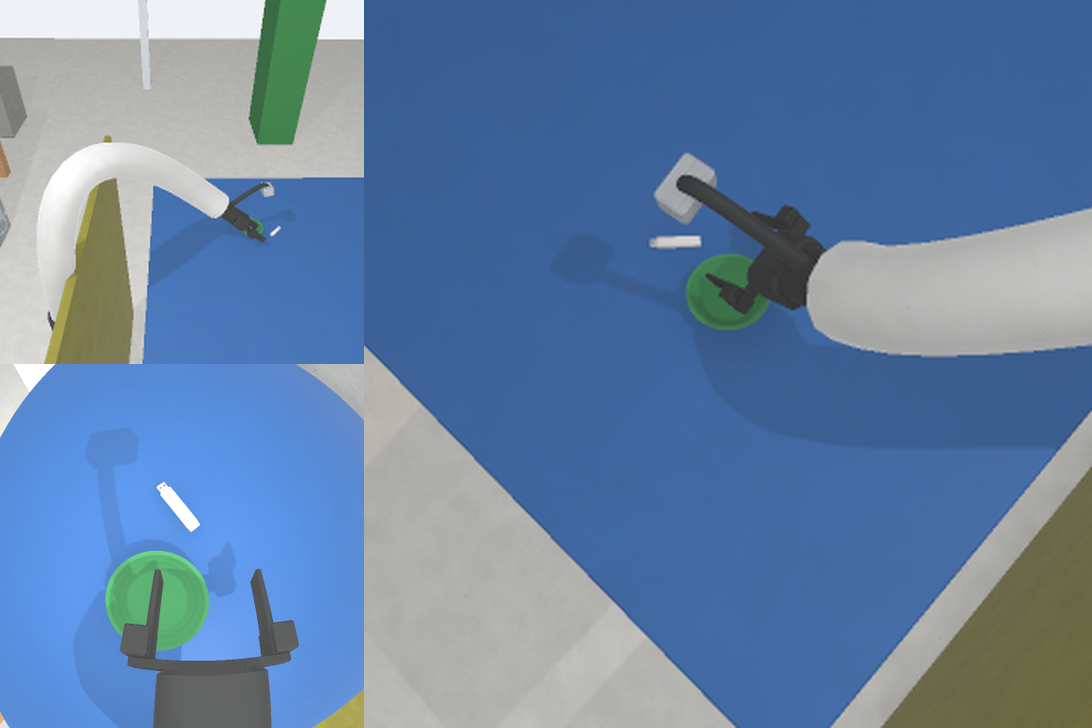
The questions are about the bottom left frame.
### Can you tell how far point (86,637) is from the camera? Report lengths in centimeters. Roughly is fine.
12 centimeters.

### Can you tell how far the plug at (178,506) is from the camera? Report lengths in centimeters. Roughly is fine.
14 centimeters.

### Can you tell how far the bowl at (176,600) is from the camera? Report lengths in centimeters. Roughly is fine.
14 centimeters.

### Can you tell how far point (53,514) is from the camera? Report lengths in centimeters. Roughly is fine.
13 centimeters.

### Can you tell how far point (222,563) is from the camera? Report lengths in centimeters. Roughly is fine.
15 centimeters.

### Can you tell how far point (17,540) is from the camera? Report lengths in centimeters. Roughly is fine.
12 centimeters.

